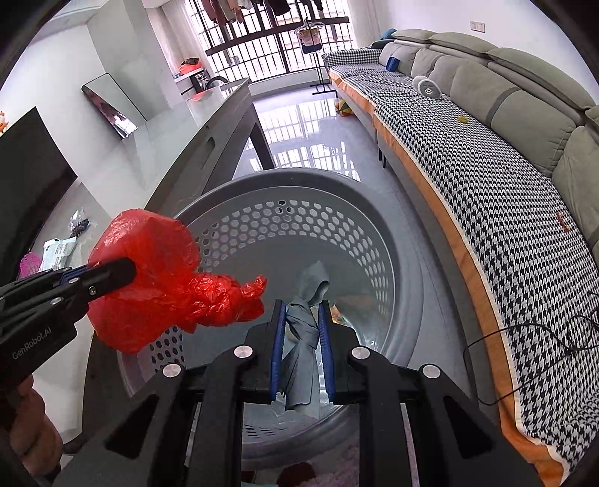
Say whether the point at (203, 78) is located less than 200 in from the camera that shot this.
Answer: yes
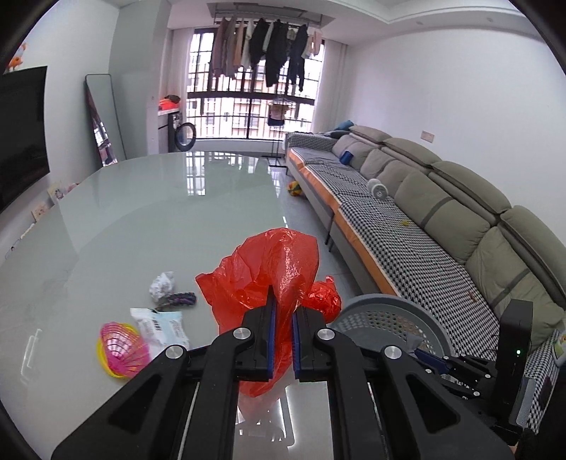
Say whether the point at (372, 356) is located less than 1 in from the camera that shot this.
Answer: no
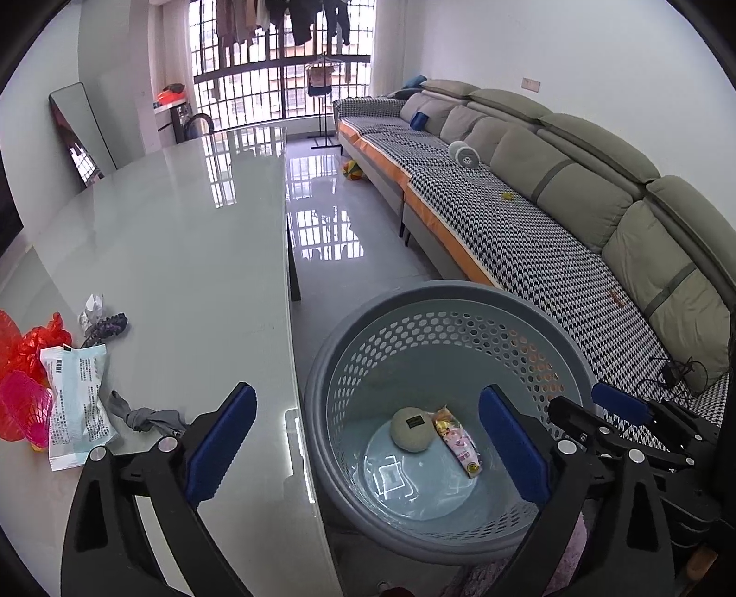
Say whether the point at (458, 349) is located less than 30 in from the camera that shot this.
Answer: yes
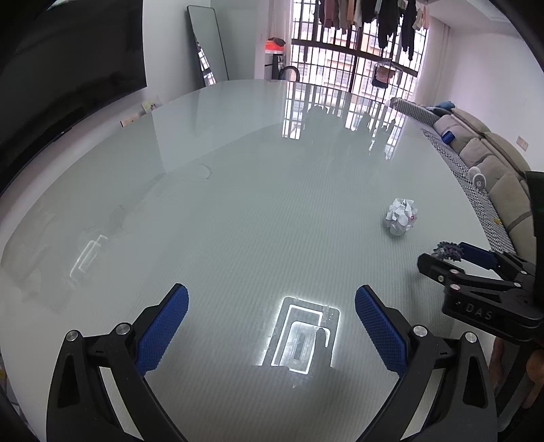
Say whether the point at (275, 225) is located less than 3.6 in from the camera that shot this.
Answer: no
